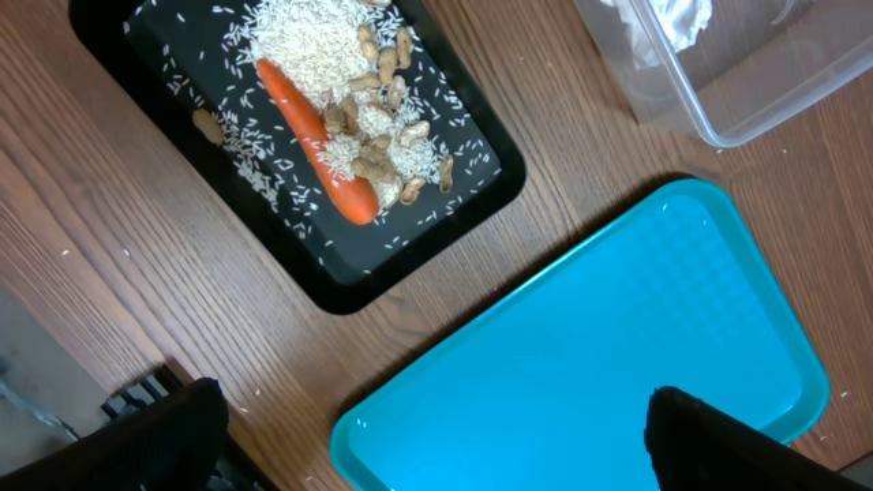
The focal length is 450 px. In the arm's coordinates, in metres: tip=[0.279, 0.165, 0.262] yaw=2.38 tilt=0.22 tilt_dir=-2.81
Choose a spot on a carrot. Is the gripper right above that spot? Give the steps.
Carrot: at (352, 195)
Going straight down, the gripper lands at: (402, 203)
Gap right in the image ~ -0.037 m
Gap up in the image ~ 0.009 m
Image right, in the arm's axes = (cos(yaw), sin(yaw)) = (cos(2.38), sin(2.38)) = (-0.724, 0.690)
Image up, in the arm's axes = (-sin(yaw), cos(yaw)) = (-0.690, -0.724)
Move = gap right * image right + gap up * image up = -0.037 * (-0.724, 0.690) + 0.009 * (-0.690, -0.724) = (0.021, -0.032) m
New position = tip + move = (0.279, 0.165) + (0.021, -0.032) = (0.300, 0.133) m
Distance to move = sqrt(0.021**2 + (-0.032)**2) = 0.038 m
Lined up (within 0.02 m)? 0.038 >= 0.02, so no
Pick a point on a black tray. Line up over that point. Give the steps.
Black tray: at (332, 270)
Going straight down, the gripper lands at: (402, 203)
Gap right in the image ~ -0.059 m
Gap up in the image ~ -0.056 m
Image right, in the arm's axes = (cos(yaw), sin(yaw)) = (cos(2.38), sin(2.38)) = (-0.724, 0.690)
Image up, in the arm's axes = (-sin(yaw), cos(yaw)) = (-0.690, -0.724)
Move = gap right * image right + gap up * image up = -0.059 * (-0.724, 0.690) + (-0.056) * (-0.690, -0.724) = (0.081, 0.000) m
New position = tip + move = (0.279, 0.165) + (0.081, 0.000) = (0.360, 0.165) m
Distance to move = sqrt(0.081**2 + 0.000**2) = 0.081 m
Lined up before moving (within 0.02 m)? 0.081 >= 0.02, so no
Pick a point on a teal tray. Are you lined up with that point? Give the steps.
Teal tray: at (656, 311)
Going straight down, the gripper lands at: (402, 203)
Gap right in the image ~ 0.228 m
Gap up in the image ~ -0.099 m
Image right, in the arm's axes = (cos(yaw), sin(yaw)) = (cos(2.38), sin(2.38)) = (-0.724, 0.690)
Image up, in the arm's axes = (-sin(yaw), cos(yaw)) = (-0.690, -0.724)
Move = gap right * image right + gap up * image up = 0.228 * (-0.724, 0.690) + (-0.099) * (-0.690, -0.724) = (-0.097, 0.229) m
New position = tip + move = (0.279, 0.165) + (-0.097, 0.229) = (0.182, 0.394) m
Distance to move = sqrt((-0.097)**2 + 0.229**2) = 0.249 m
Lined up (within 0.02 m)? 0.249 >= 0.02, so no
